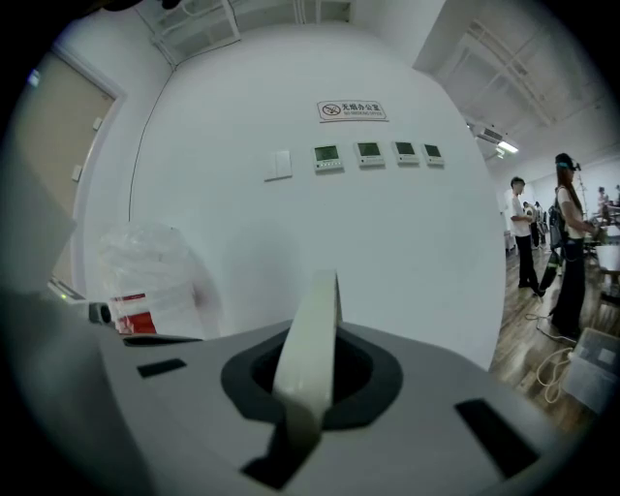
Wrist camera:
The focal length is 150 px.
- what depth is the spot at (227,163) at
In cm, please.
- The spot at (227,163) sits about 40.8 cm away.
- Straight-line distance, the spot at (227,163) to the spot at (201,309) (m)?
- They're about 0.499 m apart.
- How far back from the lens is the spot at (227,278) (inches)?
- I'd estimate 15.8 in.
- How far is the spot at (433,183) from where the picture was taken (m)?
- About 0.389 m.
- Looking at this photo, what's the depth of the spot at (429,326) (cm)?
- About 37.7 cm.
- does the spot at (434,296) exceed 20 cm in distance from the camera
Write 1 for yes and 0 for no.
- 1
